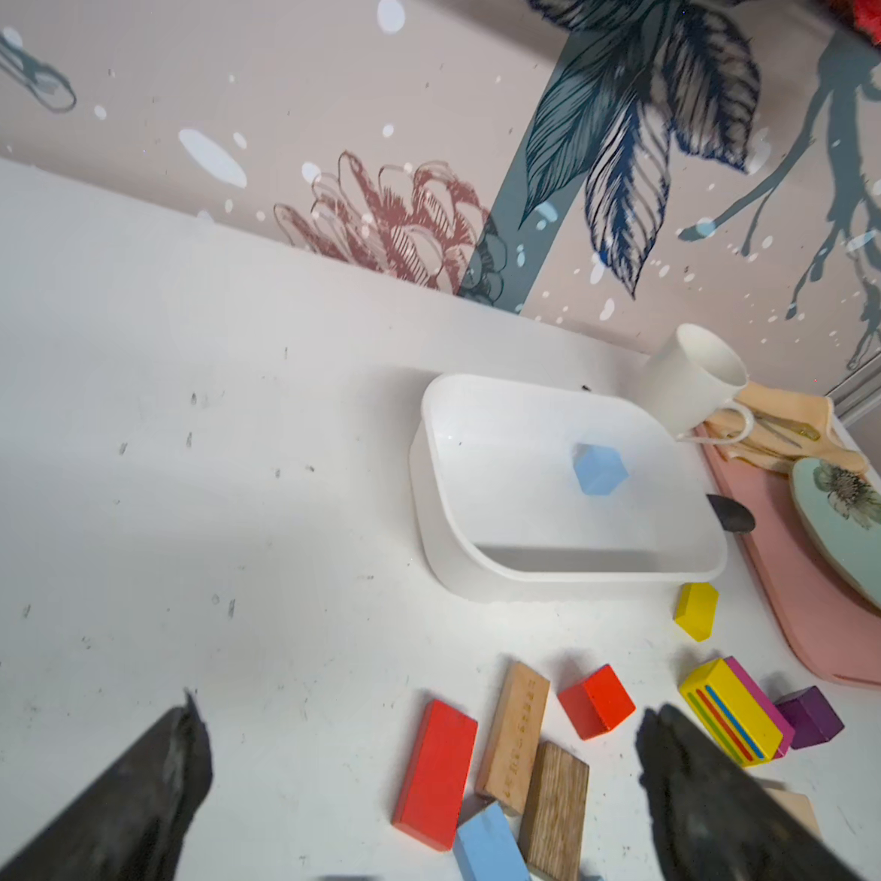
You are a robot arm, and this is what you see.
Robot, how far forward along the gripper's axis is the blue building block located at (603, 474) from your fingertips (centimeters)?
32.8 centimetres
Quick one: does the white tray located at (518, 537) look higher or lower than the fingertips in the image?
higher
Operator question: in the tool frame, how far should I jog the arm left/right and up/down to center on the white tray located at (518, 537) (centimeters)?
8.1 centimetres right, 15.8 centimetres down
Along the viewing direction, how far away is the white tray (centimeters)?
40.3 centimetres
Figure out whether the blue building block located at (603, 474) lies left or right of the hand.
right
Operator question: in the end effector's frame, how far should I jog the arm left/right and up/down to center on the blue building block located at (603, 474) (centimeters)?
16.6 centimetres right, 14.1 centimetres down
